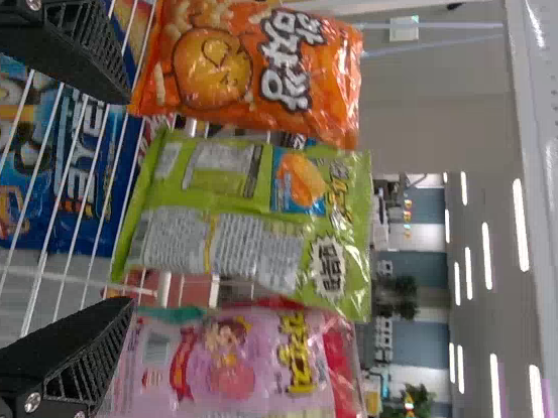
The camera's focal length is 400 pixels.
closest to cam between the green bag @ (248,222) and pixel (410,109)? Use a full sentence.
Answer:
Weighing the green bag @ (248,222) against pixel (410,109) for camera distance, the nearer is the green bag @ (248,222).
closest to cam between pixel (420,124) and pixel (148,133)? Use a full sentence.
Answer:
Weighing pixel (420,124) against pixel (148,133) for camera distance, the nearer is pixel (148,133).
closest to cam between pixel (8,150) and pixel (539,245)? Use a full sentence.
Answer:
Weighing pixel (8,150) against pixel (539,245) for camera distance, the nearer is pixel (539,245).
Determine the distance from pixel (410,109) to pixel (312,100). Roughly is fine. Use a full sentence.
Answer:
The distance from pixel (410,109) to pixel (312,100) is 55 inches.
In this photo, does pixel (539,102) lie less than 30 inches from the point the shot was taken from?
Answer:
Yep
